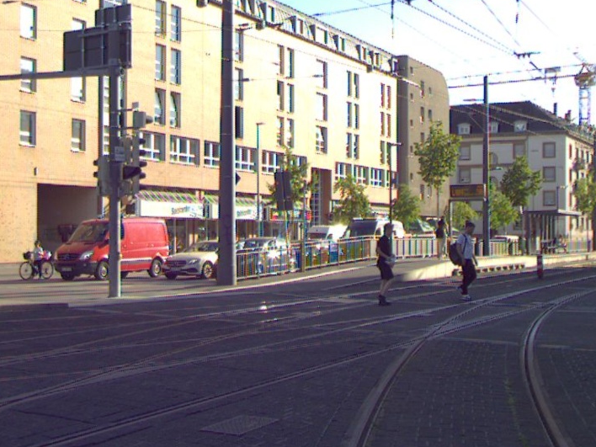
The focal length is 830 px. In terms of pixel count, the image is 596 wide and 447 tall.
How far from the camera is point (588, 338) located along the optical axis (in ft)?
42.6

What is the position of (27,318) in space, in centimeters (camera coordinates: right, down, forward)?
(-478, 162, 1418)

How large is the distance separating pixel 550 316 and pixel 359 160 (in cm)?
6482

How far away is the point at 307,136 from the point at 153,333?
59.3 metres

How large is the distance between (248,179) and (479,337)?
50.5m

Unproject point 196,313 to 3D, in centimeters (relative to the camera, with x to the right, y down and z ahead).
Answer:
(-198, 166, 1584)

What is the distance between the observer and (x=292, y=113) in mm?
68794

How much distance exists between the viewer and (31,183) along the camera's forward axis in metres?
43.2

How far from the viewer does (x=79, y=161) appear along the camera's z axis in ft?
153

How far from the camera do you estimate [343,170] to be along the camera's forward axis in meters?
78.2

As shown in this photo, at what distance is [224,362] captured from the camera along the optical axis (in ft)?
32.4

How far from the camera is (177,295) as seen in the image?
19172mm

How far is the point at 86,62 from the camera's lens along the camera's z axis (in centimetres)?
2023

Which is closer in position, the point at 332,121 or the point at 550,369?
the point at 550,369

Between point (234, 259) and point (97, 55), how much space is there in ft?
25.7

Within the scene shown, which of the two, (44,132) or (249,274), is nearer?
(249,274)

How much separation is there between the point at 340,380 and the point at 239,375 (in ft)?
3.60

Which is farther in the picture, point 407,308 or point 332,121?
point 332,121

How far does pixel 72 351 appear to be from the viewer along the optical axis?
10.6 metres

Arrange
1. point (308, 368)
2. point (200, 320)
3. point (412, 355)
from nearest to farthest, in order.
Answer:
point (308, 368)
point (412, 355)
point (200, 320)

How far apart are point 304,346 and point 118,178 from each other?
941 centimetres

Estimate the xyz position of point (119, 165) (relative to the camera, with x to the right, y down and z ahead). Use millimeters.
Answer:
(-4299, -1332, 19531)

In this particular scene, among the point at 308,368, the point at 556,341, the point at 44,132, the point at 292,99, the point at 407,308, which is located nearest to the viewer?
the point at 308,368
